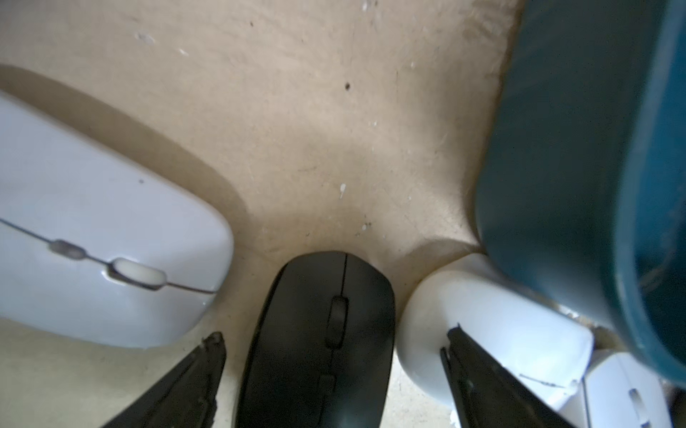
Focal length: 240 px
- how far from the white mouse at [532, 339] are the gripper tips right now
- Around 8.1 cm to the white mouse at [532, 339].
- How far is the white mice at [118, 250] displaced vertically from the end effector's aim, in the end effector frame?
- 4.3 cm up in the tool frame.
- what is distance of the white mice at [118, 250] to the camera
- Close to 7.6 cm.
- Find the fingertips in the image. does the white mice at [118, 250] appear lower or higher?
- The white mice at [118, 250] is higher in the image.
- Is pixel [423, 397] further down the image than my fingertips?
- Yes.
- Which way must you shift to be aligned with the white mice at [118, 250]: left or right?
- For the white mice at [118, 250], it's left.
